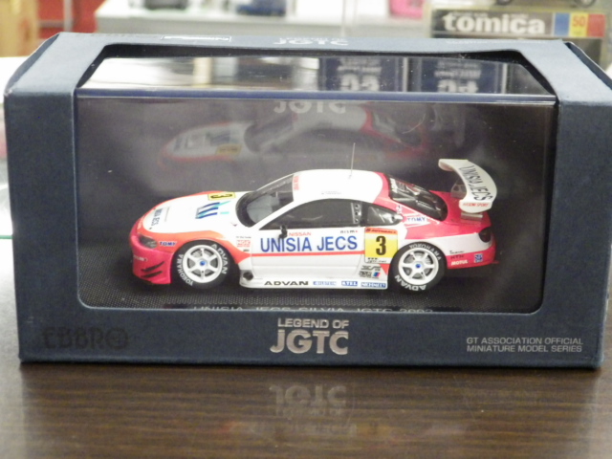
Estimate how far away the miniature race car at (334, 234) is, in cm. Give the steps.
Edges: (131, 251), (491, 221)
True size ≈ 10.3 cm
Size in the image = √((491 - 131)² + (251 - 221)²) = 361 px
Focal length ≈ 1250 px
Distance = focal length · true size / size in the image = 1250 · 10.3 / 361 = 35.7 cm
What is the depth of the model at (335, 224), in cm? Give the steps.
Edges: (131, 249), (489, 219)
True size ≈ 10.3 cm
Size in the image = √((489 - 131)² + (249 - 219)²) = 359 px
Distance = focal length · true size / size in the image = 1250 · 10.3 / 359 = 35.9 cm
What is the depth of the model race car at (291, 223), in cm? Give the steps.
Edges: (131, 249), (489, 218)
True size ≈ 10.3 cm
Size in the image = √((489 - 131)² + (249 - 218)²) = 359 px
Distance = focal length · true size / size in the image = 1250 · 10.3 / 359 = 35.9 cm
